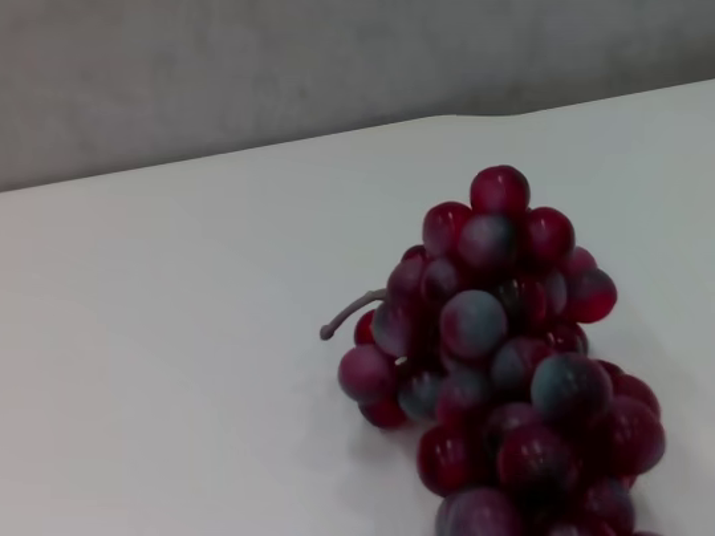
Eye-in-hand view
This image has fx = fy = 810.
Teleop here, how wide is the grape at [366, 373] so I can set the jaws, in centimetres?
1.7 cm

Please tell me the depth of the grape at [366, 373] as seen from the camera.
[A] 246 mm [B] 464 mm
A

